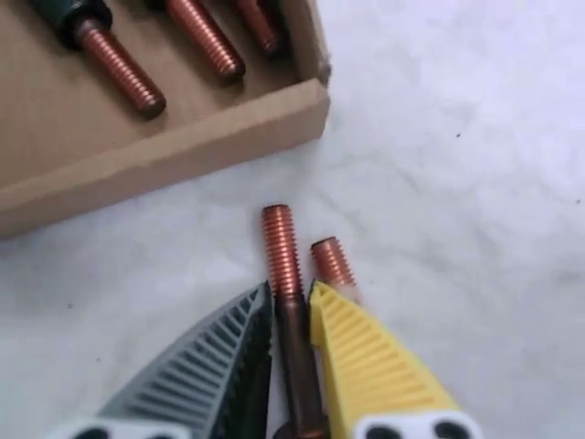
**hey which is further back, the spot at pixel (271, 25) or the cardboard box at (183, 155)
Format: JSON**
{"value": "spot at pixel (271, 25)"}

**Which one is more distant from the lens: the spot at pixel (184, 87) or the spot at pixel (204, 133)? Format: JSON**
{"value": "spot at pixel (184, 87)"}

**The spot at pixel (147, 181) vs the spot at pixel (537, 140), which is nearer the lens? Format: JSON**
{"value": "spot at pixel (147, 181)"}

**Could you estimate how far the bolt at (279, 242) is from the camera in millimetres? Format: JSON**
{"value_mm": 125}

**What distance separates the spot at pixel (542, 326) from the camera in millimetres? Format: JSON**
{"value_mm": 136}

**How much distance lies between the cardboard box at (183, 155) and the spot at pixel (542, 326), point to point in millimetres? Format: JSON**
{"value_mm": 125}

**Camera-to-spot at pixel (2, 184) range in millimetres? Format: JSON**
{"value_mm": 129}

